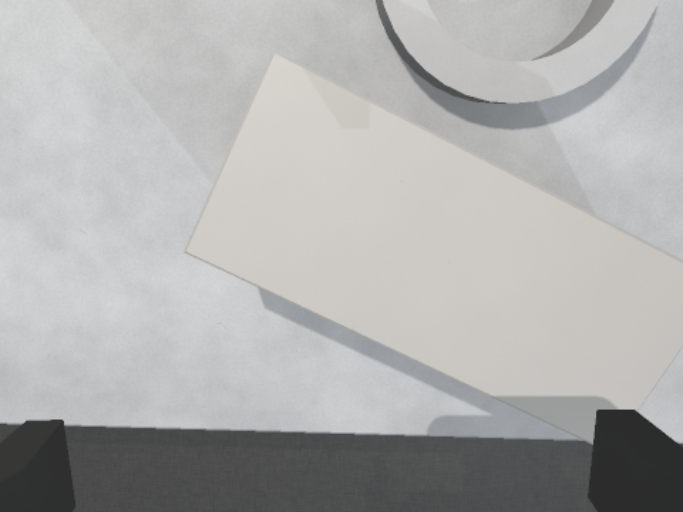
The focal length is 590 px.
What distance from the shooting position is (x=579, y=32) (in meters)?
0.231

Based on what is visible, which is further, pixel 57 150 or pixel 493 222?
pixel 57 150

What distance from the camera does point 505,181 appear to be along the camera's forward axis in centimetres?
17.2

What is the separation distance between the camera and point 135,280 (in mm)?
265

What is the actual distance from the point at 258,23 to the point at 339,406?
0.176 meters

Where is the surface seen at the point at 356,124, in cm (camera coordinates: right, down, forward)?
(0.4, -3.7, 16.7)

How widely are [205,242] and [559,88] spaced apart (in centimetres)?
14.5

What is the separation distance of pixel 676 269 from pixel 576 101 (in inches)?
3.87

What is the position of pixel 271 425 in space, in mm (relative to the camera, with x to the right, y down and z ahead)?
(-34, 83, 285)

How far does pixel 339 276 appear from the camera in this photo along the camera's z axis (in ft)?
0.583

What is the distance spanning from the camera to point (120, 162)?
0.252 m

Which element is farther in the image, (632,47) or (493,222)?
(632,47)

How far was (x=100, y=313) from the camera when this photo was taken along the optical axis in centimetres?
26.9

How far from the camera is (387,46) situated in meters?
0.243

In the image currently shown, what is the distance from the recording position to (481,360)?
0.185m

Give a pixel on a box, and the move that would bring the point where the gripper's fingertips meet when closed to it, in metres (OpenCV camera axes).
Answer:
[444, 255], offset (0.033, -0.041, 0.060)

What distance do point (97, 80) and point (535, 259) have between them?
18.9 cm
